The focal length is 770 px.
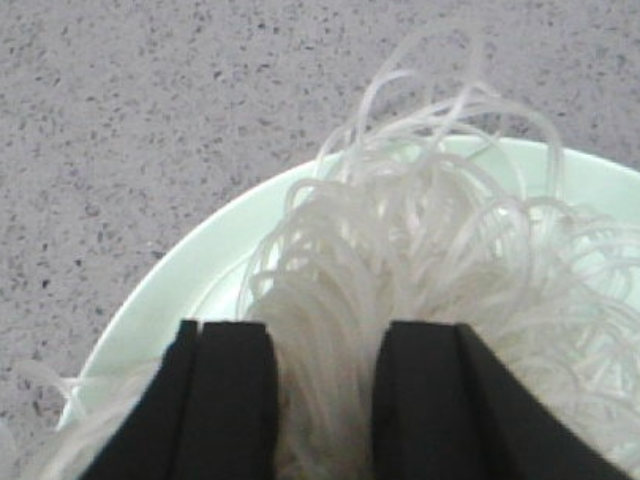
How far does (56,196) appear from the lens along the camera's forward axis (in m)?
0.23

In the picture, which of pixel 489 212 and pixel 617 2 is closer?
pixel 489 212

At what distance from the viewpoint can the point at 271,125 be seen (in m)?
0.23

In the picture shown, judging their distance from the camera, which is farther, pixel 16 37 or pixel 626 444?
pixel 16 37

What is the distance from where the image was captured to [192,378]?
0.324ft

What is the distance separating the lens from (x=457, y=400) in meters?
0.10

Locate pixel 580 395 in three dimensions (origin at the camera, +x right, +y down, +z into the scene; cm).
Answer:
(5.1, 3.0, 15.3)

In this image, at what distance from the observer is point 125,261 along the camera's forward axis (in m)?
0.22

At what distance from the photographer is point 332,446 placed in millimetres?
122

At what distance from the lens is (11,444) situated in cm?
20.0

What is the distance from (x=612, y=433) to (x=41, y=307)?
148mm

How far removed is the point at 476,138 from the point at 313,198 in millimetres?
46

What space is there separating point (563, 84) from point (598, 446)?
11.2 cm

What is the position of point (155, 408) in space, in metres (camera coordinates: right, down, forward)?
(-0.019, 0.020, 0.092)

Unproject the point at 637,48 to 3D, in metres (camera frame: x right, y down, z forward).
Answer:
(0.093, -0.056, 0.225)

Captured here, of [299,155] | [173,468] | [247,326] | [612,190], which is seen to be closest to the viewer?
[173,468]

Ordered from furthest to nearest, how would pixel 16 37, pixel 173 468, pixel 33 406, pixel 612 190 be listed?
pixel 16 37 > pixel 33 406 > pixel 612 190 > pixel 173 468

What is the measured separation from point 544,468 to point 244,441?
0.03m

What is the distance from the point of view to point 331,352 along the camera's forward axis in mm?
130

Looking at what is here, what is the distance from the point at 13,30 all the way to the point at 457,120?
0.15 meters

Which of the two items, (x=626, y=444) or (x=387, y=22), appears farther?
(x=387, y=22)

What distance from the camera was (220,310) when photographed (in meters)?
0.20

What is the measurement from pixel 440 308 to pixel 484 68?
106 mm
